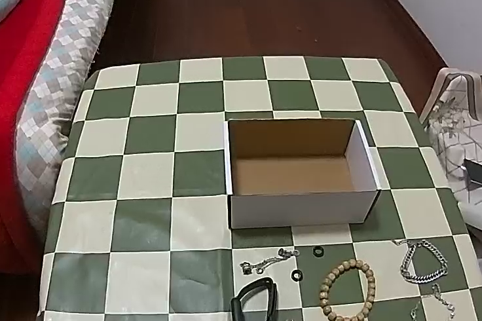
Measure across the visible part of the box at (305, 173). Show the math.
Physical size ≈ 14.4 cm
Edges: (304, 118), (306, 226)
Size in pixels = √((306 - 304)² + (226 - 118)²) = 108 px
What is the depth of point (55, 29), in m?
0.750
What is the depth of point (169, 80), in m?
0.668
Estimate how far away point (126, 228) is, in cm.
50.4
